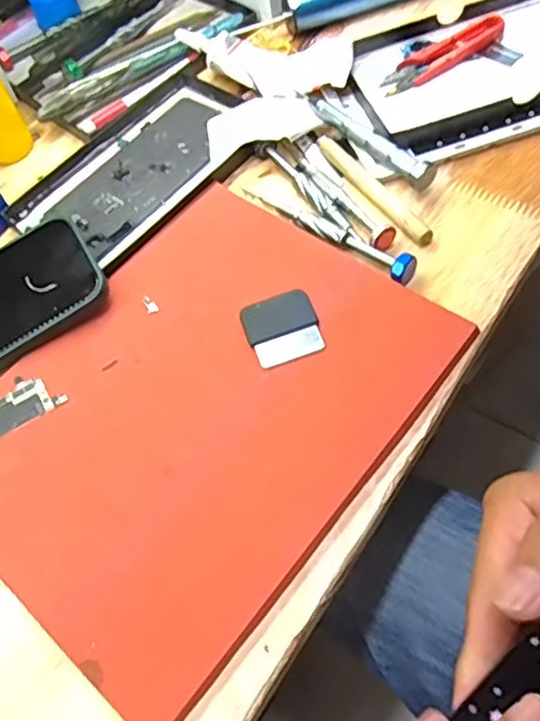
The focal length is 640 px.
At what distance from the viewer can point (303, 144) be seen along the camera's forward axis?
424mm

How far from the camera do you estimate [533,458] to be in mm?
997

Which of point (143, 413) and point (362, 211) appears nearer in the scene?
point (143, 413)

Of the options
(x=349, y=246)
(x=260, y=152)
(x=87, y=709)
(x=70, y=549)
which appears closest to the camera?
(x=87, y=709)

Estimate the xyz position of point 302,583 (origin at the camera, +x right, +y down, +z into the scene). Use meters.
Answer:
(0.015, 0.101, 0.294)

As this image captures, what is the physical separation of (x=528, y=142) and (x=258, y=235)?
7.24 inches

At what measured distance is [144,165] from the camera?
435mm

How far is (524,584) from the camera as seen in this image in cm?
21.5

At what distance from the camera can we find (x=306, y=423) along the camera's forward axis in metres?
0.329

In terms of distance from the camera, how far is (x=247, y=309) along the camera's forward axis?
0.360m

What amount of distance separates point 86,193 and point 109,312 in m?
0.108

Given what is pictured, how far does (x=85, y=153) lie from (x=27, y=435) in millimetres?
216

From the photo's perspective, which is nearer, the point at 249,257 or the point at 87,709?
the point at 87,709

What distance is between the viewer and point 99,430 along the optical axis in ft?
1.105

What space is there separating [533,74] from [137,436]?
1.153 ft

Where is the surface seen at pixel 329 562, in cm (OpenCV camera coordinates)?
(2.7, 9.3, 29.7)

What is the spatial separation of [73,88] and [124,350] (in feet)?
0.753

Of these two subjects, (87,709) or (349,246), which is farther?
(349,246)

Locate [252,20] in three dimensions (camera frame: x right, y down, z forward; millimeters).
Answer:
(-13, -266, 492)

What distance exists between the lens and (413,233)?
1.236ft

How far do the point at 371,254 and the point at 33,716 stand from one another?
0.927 ft

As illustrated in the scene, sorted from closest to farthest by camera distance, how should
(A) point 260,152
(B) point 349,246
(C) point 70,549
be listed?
1. (C) point 70,549
2. (B) point 349,246
3. (A) point 260,152

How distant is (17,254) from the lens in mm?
380
